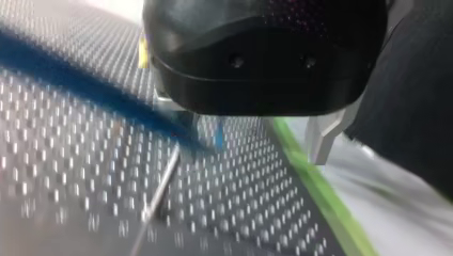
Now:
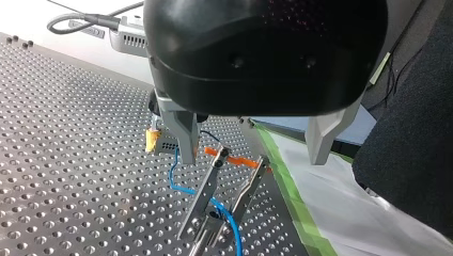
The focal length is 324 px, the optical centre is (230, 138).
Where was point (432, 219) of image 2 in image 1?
[413, 165]
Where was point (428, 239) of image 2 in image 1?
[409, 181]
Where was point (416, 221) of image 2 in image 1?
[398, 167]
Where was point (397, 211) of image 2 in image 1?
[381, 159]
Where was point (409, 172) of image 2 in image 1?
[394, 121]
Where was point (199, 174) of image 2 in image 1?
hidden
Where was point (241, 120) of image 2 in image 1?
hidden
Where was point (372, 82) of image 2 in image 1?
hidden
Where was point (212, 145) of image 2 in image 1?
hidden
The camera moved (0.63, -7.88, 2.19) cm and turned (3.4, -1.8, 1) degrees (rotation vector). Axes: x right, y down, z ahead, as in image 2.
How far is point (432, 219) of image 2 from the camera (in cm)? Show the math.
In image 1: (413, 165)
Lens distortion: small
Without the rotation = (413, 165) rotated by (-3.4, 1.8, -1) degrees = (429, 182)
Disparity in y = 182 - 219 = -37 px
Pixels from centre = 182 - 138 = 44 px
Depth = (focal length * move down - pixels from centre * move ahead) / disparity = (324 * (-7.88) - 44 * 2.19) / (-37) = (-2553.12 - 96.36) / (-37) = -2649.48 / (-37) = 71.6 cm
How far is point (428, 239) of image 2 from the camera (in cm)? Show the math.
In image 1: (409, 181)
Lens distortion: small
Without the rotation = (409, 181) rotated by (-3.4, 1.8, -1) degrees = (425, 198)
Disparity in y = 198 - 239 = -41 px
Pixels from centre = 198 - 138 = 60 px
Depth = (focal length * move down - pixels from centre * move ahead) / disparity = (324 * (-7.88) - 60 * 2.19) / (-41) = (-2553.12 - 131.4) / (-41) = -2684.52 / (-41) = 65.5 cm
